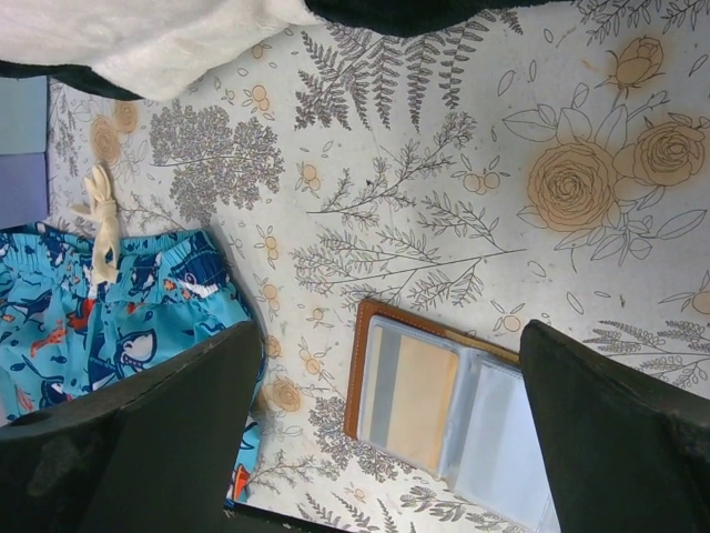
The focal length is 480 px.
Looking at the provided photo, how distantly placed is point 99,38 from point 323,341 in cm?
21.0

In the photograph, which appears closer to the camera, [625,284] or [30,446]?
[30,446]

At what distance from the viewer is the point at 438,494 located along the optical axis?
31.1cm

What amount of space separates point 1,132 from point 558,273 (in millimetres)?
451

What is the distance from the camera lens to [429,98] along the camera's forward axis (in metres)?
0.24

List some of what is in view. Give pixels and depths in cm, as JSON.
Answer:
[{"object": "tan card", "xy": [425, 398], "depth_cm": 28.2}]

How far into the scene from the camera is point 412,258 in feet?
0.90

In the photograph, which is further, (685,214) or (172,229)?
(172,229)

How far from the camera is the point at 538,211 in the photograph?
228 mm

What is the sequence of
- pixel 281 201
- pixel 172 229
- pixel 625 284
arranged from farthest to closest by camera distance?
pixel 172 229 > pixel 281 201 > pixel 625 284

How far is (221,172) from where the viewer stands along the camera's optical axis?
0.34 metres

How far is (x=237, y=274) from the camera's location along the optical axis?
361 millimetres

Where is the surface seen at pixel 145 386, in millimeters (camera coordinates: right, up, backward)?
(-40, -23, -94)

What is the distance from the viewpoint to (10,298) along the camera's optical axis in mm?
521

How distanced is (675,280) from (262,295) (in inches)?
10.15

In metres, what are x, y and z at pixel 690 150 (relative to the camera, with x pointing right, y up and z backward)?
(0.138, 0.048, -0.187)

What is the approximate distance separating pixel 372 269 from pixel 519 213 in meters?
0.10

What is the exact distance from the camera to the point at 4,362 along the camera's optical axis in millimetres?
496
